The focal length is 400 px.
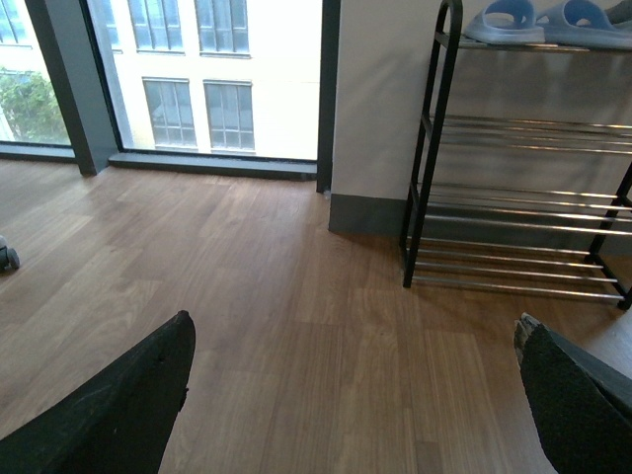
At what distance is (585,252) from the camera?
3.426ft

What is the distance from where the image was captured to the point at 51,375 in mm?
708

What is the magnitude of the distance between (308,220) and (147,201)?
1.836 feet

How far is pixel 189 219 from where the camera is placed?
121.1 cm

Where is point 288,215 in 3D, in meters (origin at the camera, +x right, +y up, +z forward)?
(-0.083, 0.081, 1.229)

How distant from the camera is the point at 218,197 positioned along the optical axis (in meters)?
1.350

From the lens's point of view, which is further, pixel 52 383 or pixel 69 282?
pixel 69 282

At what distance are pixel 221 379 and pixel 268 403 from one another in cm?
10.0

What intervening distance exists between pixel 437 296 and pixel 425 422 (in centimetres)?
32.2

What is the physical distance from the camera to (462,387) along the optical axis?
27.45 inches

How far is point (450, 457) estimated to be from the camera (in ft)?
1.948

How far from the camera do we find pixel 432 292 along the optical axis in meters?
0.910

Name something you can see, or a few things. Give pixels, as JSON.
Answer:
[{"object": "rack", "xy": [523, 123]}]

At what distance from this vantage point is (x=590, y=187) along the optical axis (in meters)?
1.043

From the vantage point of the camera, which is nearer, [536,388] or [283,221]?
[536,388]

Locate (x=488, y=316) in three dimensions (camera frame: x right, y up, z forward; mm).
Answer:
(372, -161, 846)

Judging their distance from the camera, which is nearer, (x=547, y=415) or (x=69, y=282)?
(x=547, y=415)

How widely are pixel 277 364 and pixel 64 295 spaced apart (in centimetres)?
54.3
